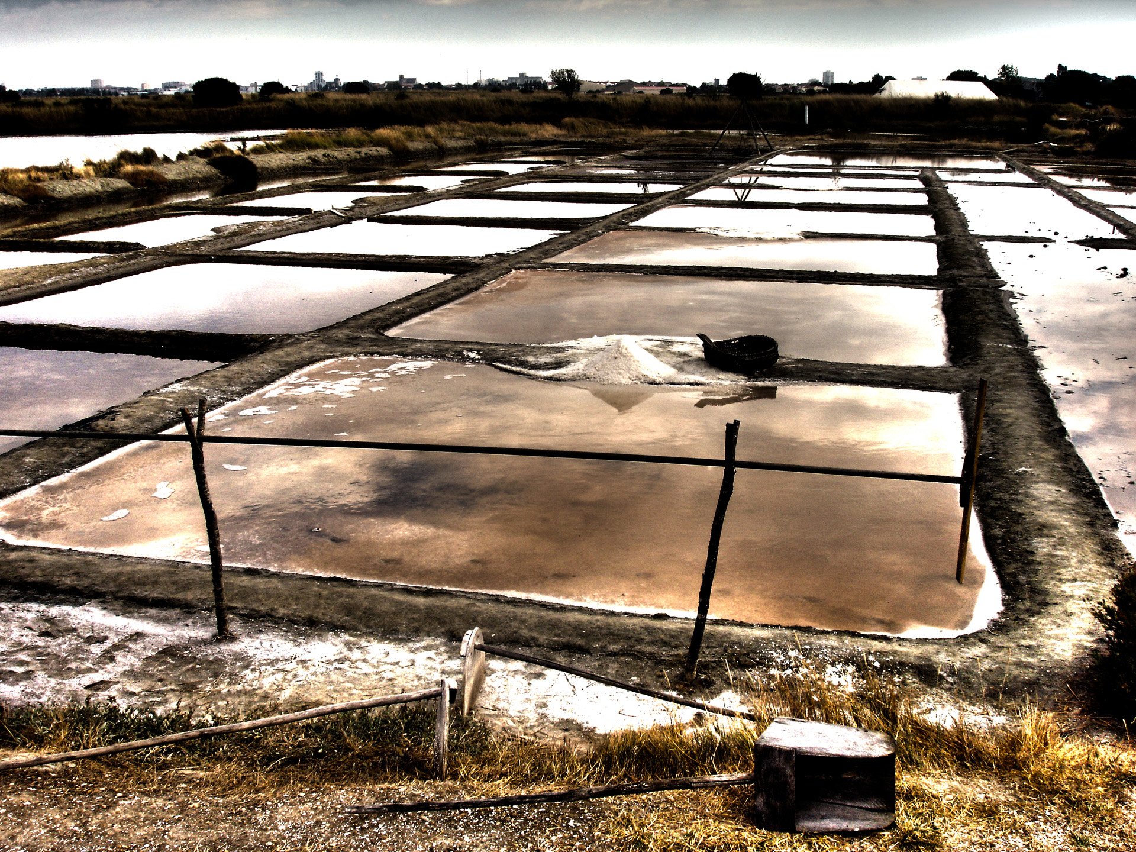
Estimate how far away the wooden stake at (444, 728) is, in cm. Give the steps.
Opposite edges: (448, 678), (437, 778)
True size ~ 29.1 cm
Size in pixels = sqrt((448 - 437)**2 + (778 - 678)**2) = 101 px
Focal length ~ 960 px
Depth = focal length * true size / size in pixels = 960 * 29.1 / 101 = 276.6 cm
